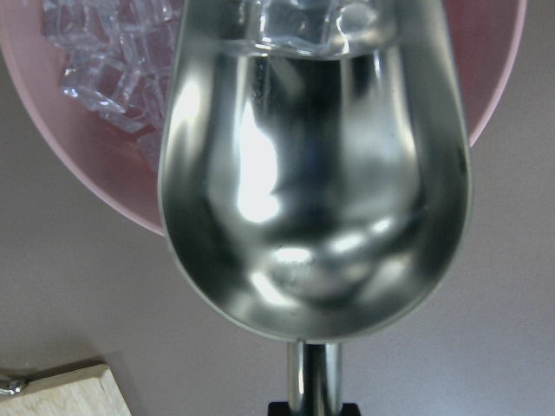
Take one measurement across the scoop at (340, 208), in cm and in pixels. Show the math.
True size ≈ 10.8 cm
Edges: (160, 208), (467, 208)
Size in pixels = 467 - 160 = 307 px
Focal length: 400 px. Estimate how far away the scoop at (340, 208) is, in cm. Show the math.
Depth = focal length · true size / size in pixels = 400 · 10.8 / 307 = 14.1 cm
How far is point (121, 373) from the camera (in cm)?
30.2
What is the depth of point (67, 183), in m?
0.265
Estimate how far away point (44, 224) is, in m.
0.271
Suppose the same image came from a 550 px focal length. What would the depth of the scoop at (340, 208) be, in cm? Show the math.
Depth = focal length · true size / size in pixels = 550 · 10.8 / 307 = 19.3 cm
